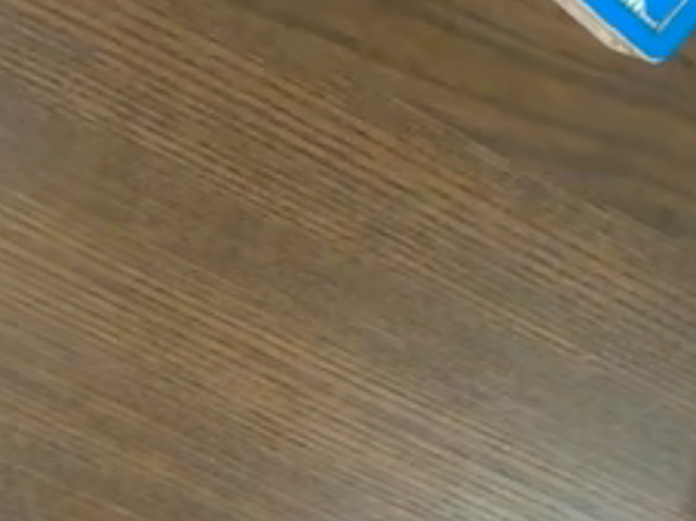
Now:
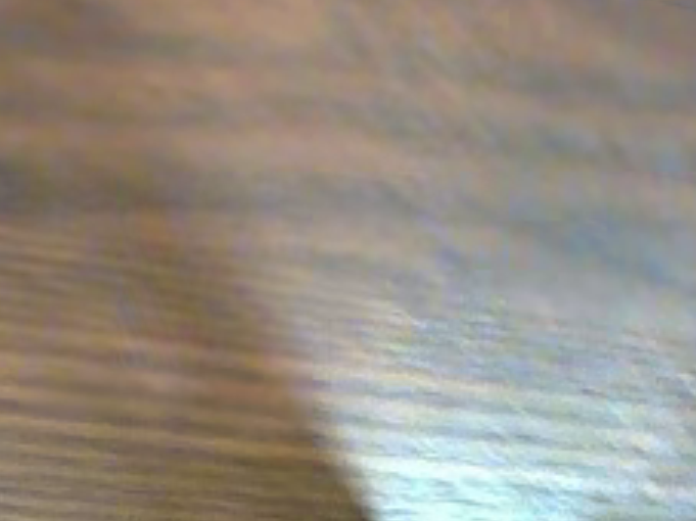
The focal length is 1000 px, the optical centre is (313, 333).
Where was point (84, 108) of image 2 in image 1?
out of view
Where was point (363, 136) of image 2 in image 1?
out of view
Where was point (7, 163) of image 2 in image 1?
[667, 212]
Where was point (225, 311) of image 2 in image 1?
out of view
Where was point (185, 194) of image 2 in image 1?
out of view
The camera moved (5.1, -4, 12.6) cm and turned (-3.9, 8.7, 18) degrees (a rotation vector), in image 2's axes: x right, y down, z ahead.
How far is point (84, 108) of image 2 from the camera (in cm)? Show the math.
Match in image 1: out of view, so can't triangulate
Depth by eye ≈ 7.7 cm
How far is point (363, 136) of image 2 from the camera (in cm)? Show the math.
Match in image 1: out of view, so can't triangulate
Depth by eye ≈ 8.2 cm
